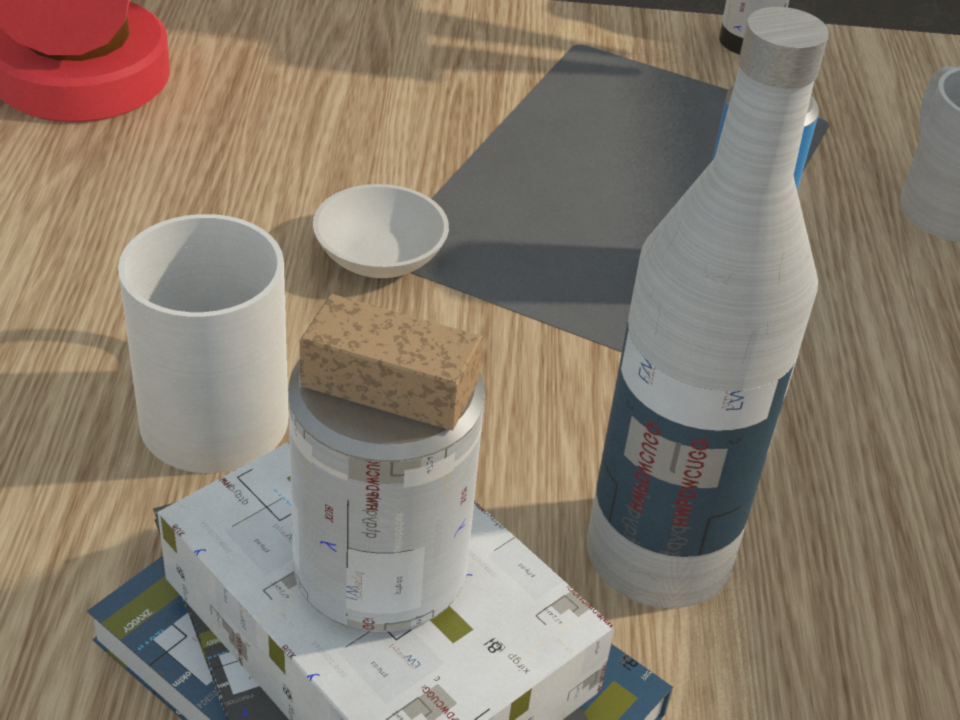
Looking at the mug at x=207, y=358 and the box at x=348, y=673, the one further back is the mug.
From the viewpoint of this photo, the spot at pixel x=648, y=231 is 92.0 cm away.
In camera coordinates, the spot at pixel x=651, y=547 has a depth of 66.7 cm.
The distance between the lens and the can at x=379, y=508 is 51.8 cm.
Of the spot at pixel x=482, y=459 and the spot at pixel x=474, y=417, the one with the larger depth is the spot at pixel x=482, y=459.
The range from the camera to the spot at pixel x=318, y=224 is 86.1 cm.
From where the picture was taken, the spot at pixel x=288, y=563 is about 59.7 cm away.
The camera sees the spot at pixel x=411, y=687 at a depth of 55.6 cm.
